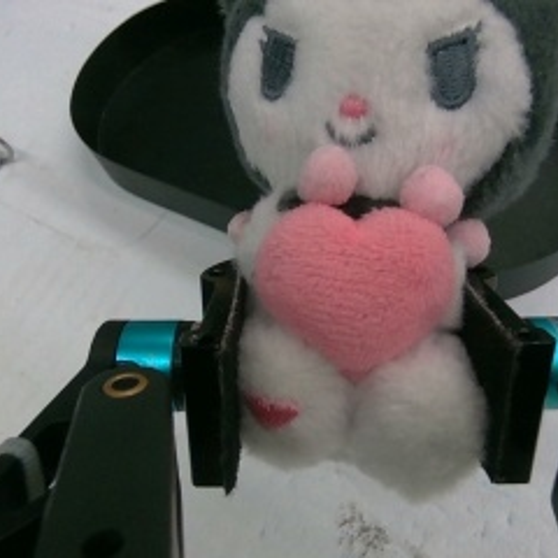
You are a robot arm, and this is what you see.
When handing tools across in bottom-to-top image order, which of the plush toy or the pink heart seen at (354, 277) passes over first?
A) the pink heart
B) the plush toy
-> A) the pink heart
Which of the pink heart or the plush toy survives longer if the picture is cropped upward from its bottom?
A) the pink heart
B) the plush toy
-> B) the plush toy
